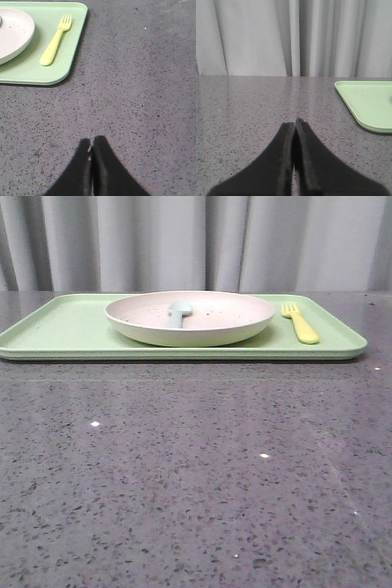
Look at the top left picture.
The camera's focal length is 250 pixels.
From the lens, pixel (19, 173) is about 30.0 centimetres away.
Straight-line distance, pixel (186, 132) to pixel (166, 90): 7.5 centimetres.
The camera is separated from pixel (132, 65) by 42.3 centimetres.
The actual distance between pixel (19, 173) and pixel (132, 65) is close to 24.1 centimetres.
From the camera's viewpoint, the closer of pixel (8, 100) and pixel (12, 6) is pixel (8, 100).
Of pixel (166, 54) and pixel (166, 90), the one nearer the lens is pixel (166, 90).
